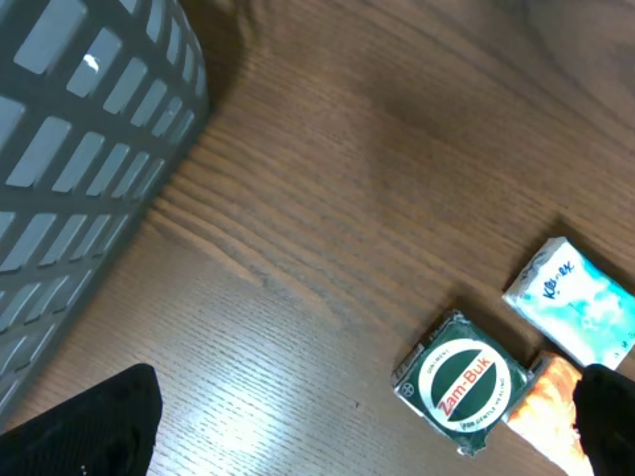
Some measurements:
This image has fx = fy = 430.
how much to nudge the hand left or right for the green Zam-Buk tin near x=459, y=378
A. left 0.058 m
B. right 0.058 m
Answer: B.
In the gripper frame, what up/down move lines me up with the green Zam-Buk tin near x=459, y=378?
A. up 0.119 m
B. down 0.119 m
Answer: B.
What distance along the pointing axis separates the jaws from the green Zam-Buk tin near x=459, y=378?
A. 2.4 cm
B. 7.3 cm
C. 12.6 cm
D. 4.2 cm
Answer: C.
